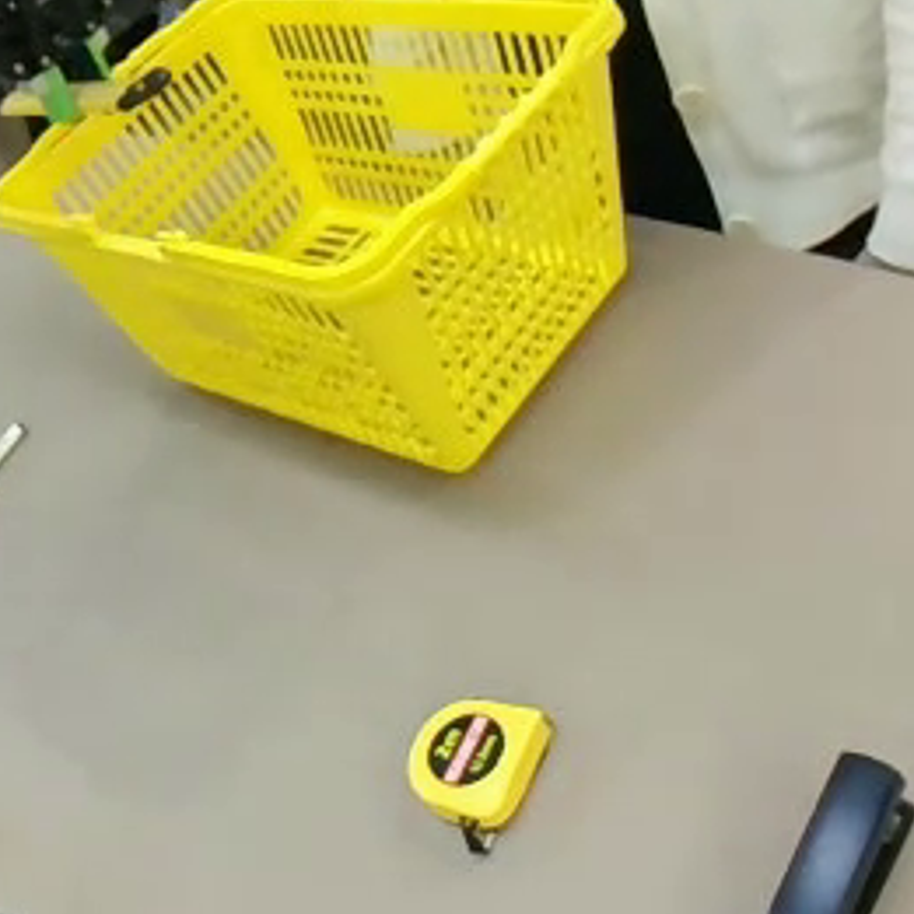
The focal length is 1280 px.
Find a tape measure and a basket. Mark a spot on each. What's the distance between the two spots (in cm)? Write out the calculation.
Tape measure: at (474, 761), depth ≈ 58.2 cm
Basket: at (316, 299), depth ≈ 61.3 cm
Gap across the image ≈ 23.2 cm
Depth gap = 61.3 - 58.2 = 3.1 cm
Total distance = √(gap across the image² + depth gap²) = √(23.2² + 3.1²) = 23.4 cm
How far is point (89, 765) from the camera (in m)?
0.780
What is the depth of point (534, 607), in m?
0.678
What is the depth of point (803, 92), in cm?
67.2
